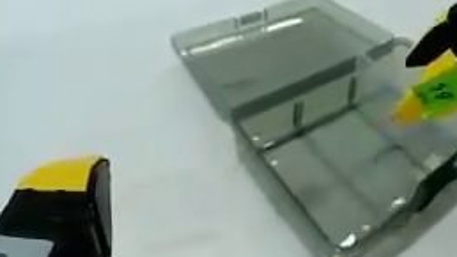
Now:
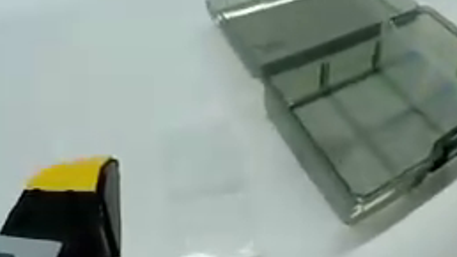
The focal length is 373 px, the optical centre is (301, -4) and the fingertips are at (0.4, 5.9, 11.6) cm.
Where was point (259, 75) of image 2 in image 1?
[229, 118]
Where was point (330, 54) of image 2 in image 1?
[303, 92]
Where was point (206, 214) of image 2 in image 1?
out of view
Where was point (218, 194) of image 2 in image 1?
[191, 245]
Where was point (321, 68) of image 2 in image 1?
[294, 107]
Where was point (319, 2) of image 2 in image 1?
[290, 37]
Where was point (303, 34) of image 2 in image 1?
[275, 72]
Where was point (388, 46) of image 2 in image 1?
[364, 81]
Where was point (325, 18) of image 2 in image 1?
[296, 54]
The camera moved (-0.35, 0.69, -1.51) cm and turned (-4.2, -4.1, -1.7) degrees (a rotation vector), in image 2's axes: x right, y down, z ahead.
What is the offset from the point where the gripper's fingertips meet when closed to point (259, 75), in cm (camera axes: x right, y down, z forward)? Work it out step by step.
Match in image 1: (229, 118)
Lens distortion: too large to triangulate
Depth by eye ≈ 24.7 cm
Right of the camera = (x - centre x) · depth / focal length = (259 - 301) · 24.7 / 373 = -2.8 cm
Down from the camera = (y - centre y) · depth / focal length = (75 - (-4)) · 24.7 / 373 = 5.2 cm
Offset = (right, down, depth) - fingertips = (-2.8, 5.2, 24.7) - (0.4, 5.9, 11.6) = (-3.2, -0.7, 13.1) cm
If I closed now, would that point be between the fingertips? no
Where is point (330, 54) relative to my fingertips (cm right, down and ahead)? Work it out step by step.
Match in image 1: (303, 92)
Lens distortion: too large to triangulate
Depth by eye ≈ 28.0 cm
Right of the camera = (x - centre x) · depth / focal length = (330 - 301) · 28.0 / 373 = 2.2 cm
Down from the camera = (y - centre y) · depth / focal length = (54 - (-4)) · 28.0 / 373 = 4.4 cm
Offset = (right, down, depth) - fingertips = (2.2, 4.4, 28.0) - (0.4, 5.9, 11.6) = (1.8, -1.5, 16.4) cm
If I closed now, would that point be between the fingertips? no
